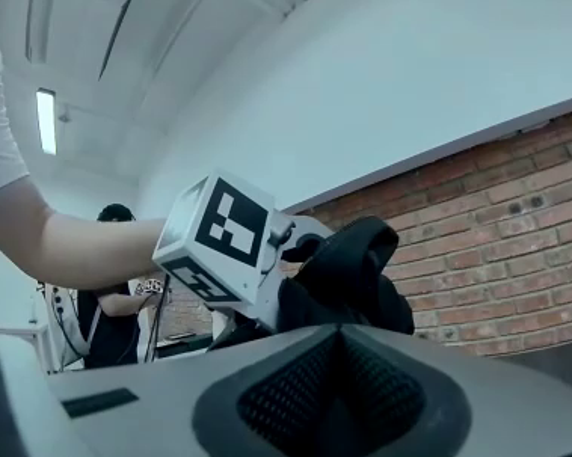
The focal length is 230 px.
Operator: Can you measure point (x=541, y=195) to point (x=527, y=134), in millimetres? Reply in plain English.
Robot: The 3D distance between point (x=541, y=195) and point (x=527, y=134) comes to 197 mm.
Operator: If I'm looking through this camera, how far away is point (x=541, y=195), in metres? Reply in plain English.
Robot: Point (x=541, y=195) lies at roughly 0.382 m from the camera.
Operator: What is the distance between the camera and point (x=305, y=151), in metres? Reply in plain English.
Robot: Point (x=305, y=151) lies at roughly 0.913 m from the camera.
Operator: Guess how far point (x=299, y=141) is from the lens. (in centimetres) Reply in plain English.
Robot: In camera coordinates, point (x=299, y=141) has a depth of 94.4 cm.
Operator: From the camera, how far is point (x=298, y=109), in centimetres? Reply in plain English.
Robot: The depth of point (x=298, y=109) is 96.8 cm.
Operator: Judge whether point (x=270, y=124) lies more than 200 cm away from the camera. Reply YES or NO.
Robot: NO
